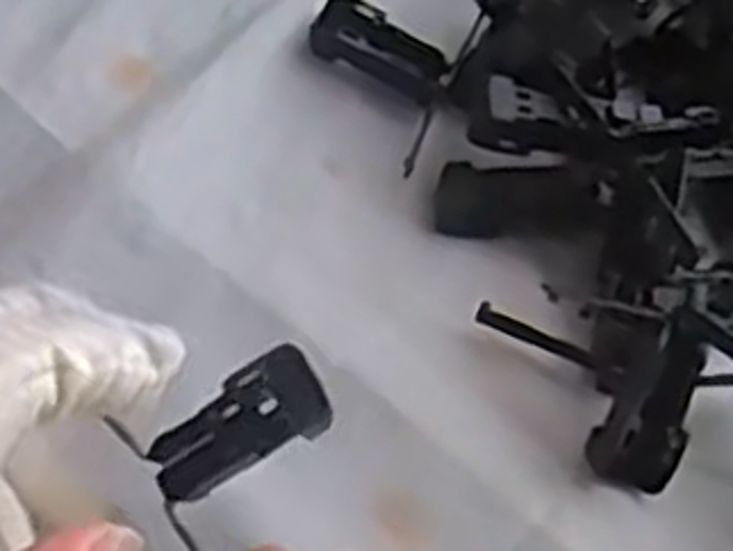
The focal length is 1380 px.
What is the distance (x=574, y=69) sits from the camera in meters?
0.44

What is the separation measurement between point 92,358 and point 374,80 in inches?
8.34

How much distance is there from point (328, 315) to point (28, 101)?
11.6 centimetres

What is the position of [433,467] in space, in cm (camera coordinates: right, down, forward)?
(1.8, 5.2, 39.2)

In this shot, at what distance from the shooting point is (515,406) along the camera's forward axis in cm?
40.7

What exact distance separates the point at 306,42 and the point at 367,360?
0.11m

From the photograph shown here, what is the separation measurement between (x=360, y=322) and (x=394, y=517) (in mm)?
60

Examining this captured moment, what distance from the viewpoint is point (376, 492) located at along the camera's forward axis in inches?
15.16

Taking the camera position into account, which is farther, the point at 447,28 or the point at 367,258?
the point at 447,28

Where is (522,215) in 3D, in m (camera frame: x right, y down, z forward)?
(0.048, -0.019, 0.437)

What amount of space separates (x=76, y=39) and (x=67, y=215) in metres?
0.08

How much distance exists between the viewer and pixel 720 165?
1.360 feet

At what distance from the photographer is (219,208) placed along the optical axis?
0.41 meters

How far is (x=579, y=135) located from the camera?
1.380ft

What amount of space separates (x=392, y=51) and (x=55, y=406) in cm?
22.3

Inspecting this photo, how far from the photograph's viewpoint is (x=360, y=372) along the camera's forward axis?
404 millimetres

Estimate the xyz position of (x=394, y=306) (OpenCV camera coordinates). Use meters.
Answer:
(0.008, 0.009, 0.418)

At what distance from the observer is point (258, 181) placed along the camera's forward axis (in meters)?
0.42

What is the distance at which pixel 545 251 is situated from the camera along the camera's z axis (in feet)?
1.43
